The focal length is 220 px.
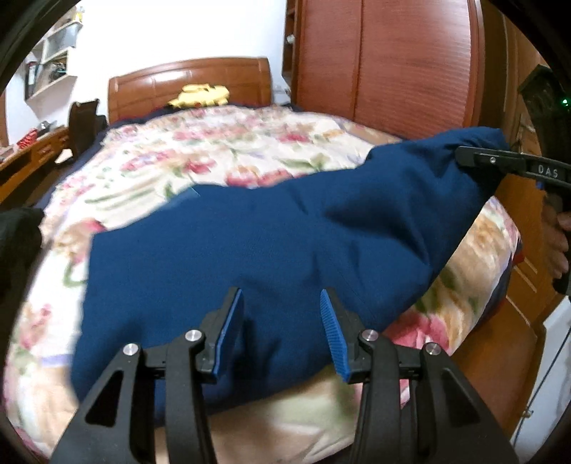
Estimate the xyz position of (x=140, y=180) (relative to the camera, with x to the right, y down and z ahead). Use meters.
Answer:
(-0.367, -0.145, 0.460)

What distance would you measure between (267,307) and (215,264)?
0.171 ft

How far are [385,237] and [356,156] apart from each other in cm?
54.7

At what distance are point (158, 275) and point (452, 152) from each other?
0.272 metres

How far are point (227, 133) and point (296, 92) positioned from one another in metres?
1.076

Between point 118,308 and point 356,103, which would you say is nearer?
point 118,308

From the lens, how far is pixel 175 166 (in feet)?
1.746

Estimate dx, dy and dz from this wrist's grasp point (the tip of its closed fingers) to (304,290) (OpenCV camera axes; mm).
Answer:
(14, 2, 16)

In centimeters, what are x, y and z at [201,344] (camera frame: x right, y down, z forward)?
(-3.1, 4.0, 7.0)

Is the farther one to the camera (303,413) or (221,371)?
(303,413)

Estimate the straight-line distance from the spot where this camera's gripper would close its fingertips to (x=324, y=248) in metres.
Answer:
0.059

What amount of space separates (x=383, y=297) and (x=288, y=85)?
2.321 meters

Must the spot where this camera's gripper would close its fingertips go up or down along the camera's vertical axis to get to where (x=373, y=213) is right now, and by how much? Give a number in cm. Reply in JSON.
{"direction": "up", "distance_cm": 5.5}

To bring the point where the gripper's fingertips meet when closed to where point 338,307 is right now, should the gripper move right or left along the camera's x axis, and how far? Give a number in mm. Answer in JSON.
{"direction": "right", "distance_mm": 26}

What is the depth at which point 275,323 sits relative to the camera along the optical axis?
0.422ft

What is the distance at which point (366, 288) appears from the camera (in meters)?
0.147

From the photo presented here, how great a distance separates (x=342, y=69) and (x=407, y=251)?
1372 millimetres

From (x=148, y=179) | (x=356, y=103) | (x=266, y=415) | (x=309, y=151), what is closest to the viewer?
(x=266, y=415)

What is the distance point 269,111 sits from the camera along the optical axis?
4.683 ft

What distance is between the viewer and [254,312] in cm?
13.1

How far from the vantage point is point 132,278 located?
14.1 cm

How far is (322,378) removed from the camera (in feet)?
0.466

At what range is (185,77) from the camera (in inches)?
52.60

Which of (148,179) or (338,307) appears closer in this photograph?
(338,307)

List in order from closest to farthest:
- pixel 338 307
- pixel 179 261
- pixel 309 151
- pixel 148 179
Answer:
1. pixel 338 307
2. pixel 179 261
3. pixel 148 179
4. pixel 309 151

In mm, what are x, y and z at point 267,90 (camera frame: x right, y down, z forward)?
(-157, -1365, 1705)

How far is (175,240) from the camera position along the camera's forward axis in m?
0.179
